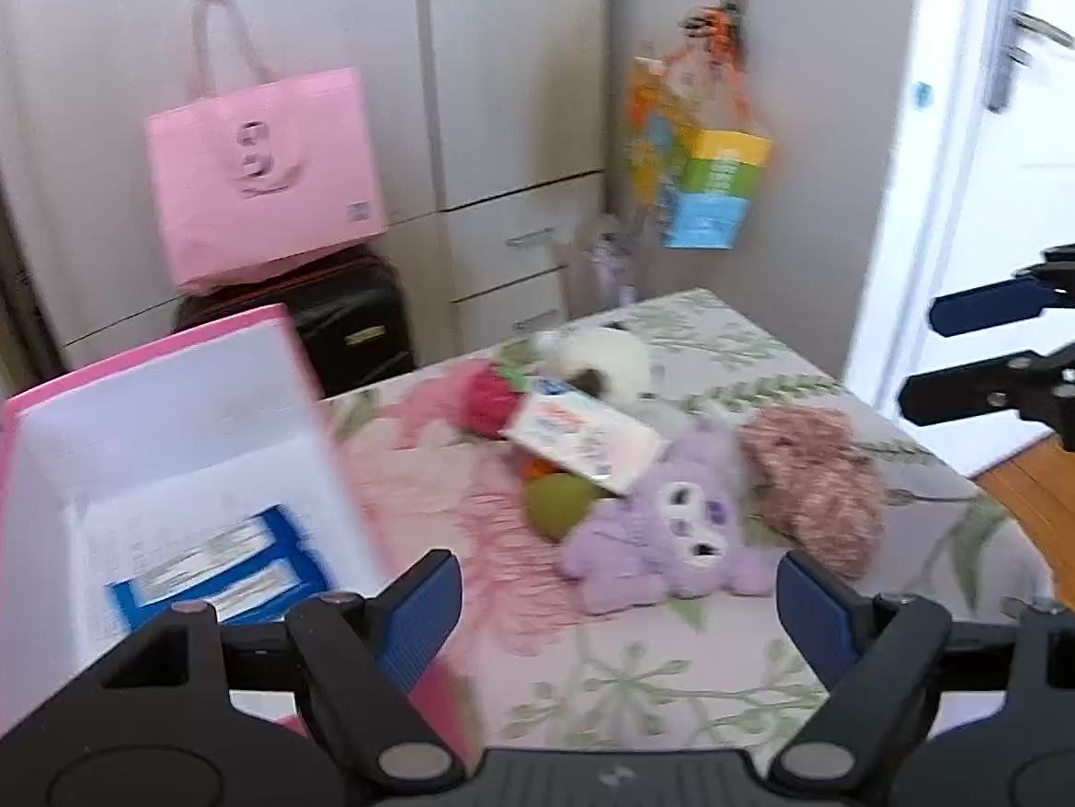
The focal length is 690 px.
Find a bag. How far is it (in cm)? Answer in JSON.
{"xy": [264, 177], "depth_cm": 79.9}
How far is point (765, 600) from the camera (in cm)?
36.5
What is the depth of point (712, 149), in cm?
84.4
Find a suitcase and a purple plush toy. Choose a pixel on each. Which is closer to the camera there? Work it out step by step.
Suitcase: pixel (346, 301), depth ≈ 87.5 cm
Purple plush toy: pixel (673, 538), depth ≈ 35.4 cm
Compare the depths: 35.4 < 87.5
Answer: purple plush toy
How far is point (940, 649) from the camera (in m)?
0.081
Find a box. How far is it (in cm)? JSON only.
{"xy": [126, 459], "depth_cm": 37.4}
